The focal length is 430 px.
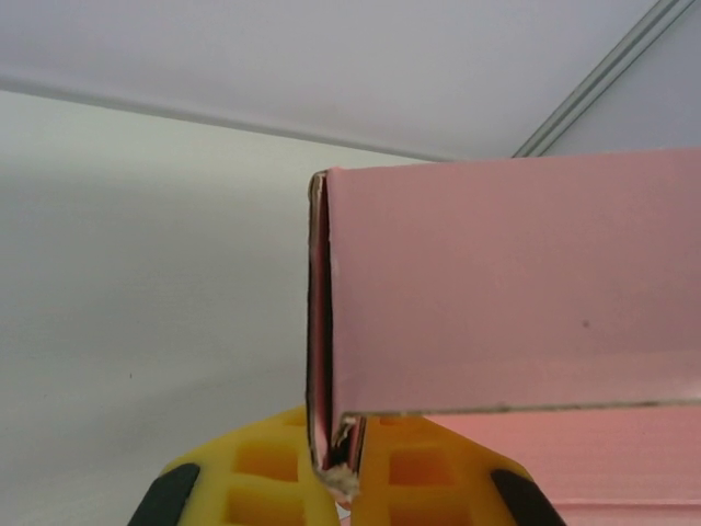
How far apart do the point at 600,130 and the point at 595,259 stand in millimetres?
729

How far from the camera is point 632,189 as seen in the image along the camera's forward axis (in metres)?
0.074

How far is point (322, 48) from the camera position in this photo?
46.0 cm

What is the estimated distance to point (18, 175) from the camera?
0.290 metres

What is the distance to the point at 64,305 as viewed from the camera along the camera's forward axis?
253 mm

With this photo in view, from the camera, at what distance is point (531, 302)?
6.5cm

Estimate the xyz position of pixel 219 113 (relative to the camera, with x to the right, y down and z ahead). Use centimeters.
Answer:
(-13.6, -16.0, 45.7)

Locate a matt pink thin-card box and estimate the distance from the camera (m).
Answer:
[515, 307], 0.065 m

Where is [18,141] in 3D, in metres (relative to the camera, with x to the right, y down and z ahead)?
(-0.238, -0.087, 0.307)

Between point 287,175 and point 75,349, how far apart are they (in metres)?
0.261

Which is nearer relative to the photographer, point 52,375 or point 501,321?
point 501,321

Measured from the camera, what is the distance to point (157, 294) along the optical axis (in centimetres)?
28.8

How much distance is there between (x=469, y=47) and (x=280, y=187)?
1.022ft

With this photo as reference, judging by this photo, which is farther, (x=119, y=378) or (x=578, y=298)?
(x=119, y=378)

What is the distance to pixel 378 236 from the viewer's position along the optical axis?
0.072 metres

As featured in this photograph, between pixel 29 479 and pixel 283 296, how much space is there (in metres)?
0.188

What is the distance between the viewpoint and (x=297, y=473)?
69 mm

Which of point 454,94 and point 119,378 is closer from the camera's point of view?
point 119,378
